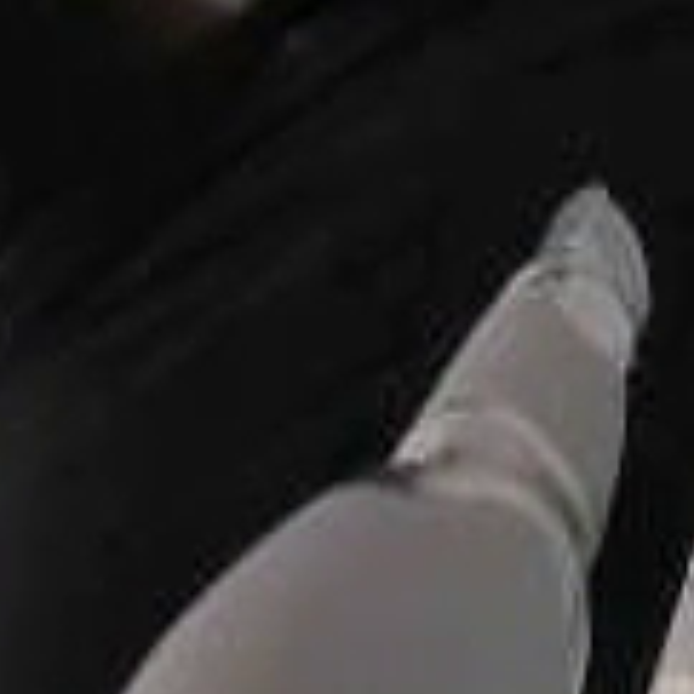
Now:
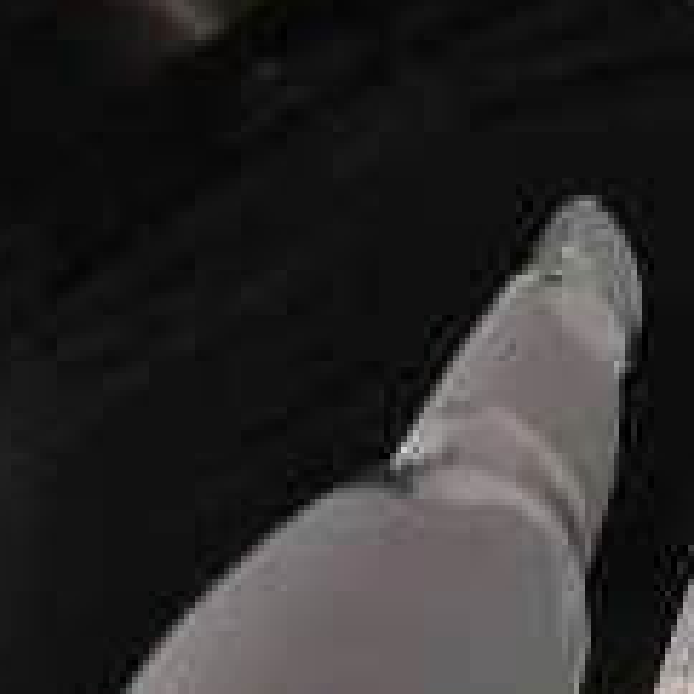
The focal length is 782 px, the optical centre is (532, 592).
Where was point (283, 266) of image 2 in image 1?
[326, 234]
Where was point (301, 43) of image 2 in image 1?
[335, 9]
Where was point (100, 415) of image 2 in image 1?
[145, 393]
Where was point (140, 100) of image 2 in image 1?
[175, 76]
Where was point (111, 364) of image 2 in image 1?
[155, 341]
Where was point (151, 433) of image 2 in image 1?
[198, 407]
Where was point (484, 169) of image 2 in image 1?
[527, 125]
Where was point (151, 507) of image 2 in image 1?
[200, 481]
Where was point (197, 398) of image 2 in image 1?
[243, 370]
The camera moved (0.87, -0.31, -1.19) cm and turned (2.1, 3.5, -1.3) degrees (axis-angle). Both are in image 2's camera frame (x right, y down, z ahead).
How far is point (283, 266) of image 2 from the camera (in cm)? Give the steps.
Match in image 1: (326, 234)
Lens distortion: too large to triangulate
Estimated depth ≈ 94.2 cm
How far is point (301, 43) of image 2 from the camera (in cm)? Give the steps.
Match in image 1: (335, 9)
Lens distortion: too large to triangulate
Estimated depth ≈ 101.5 cm
